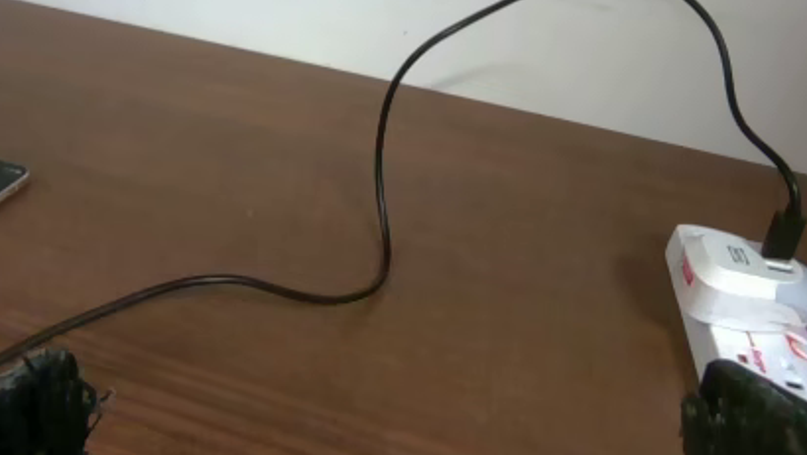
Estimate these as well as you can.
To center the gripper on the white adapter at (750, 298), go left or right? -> right
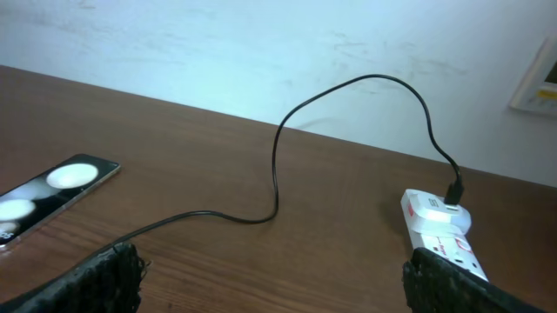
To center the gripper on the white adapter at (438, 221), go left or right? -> right
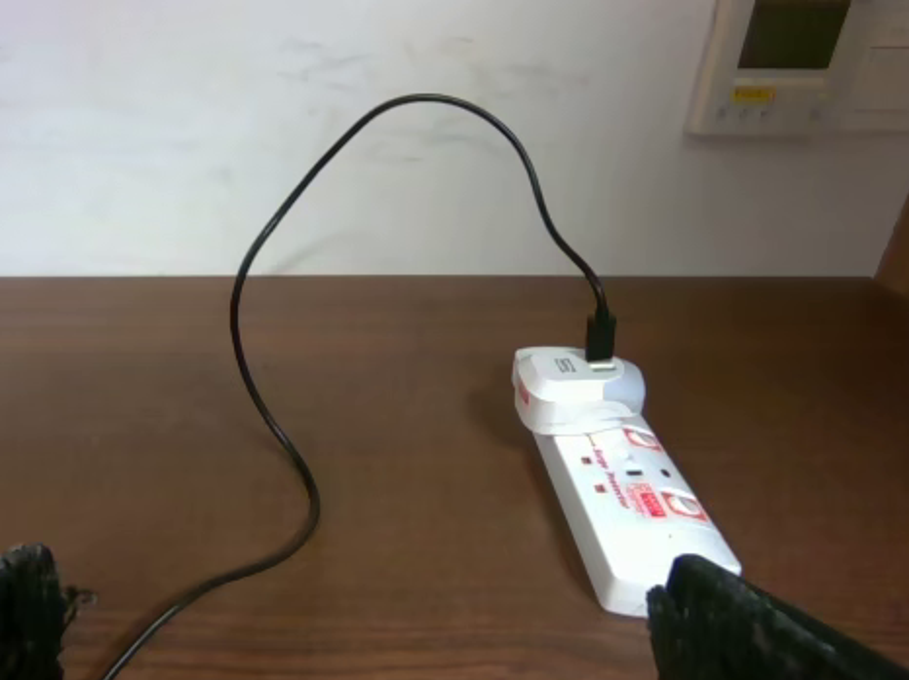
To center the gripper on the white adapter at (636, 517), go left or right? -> right
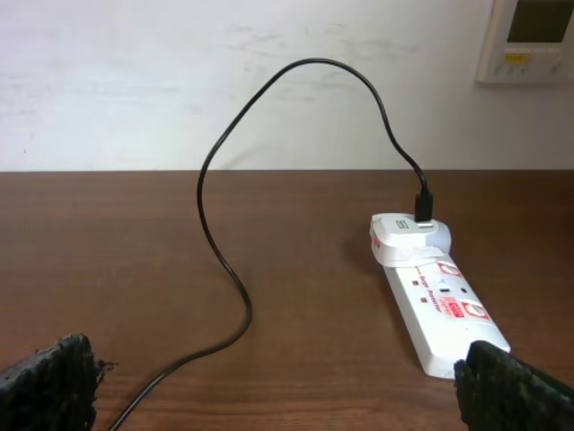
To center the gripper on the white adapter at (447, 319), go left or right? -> right
